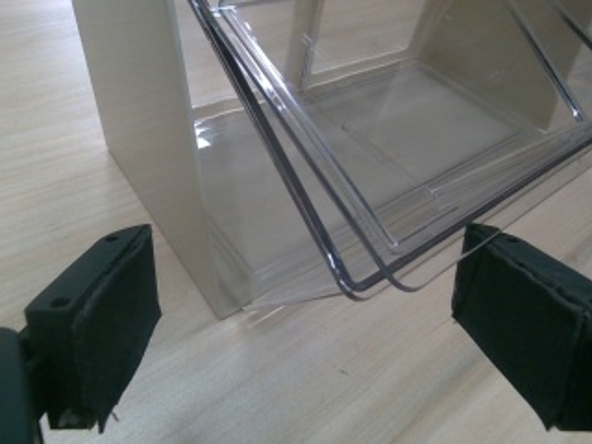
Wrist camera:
At what distance from the camera does the surface at (13, 243) appear? [cm] Answer in JSON.
Answer:
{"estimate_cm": 17}
please estimate depth for the surface at (413, 158)
[cm] Answer in JSON.
Answer:
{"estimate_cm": 26}
If I'm looking through this camera, how far away is the surface at (389, 47)? [cm] Answer in JSON.
Answer:
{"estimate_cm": 33}
From where the camera sits, does the surface at (54, 187) lie nearer than the surface at (494, 400)? Answer in JSON.
Answer:
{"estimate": false}
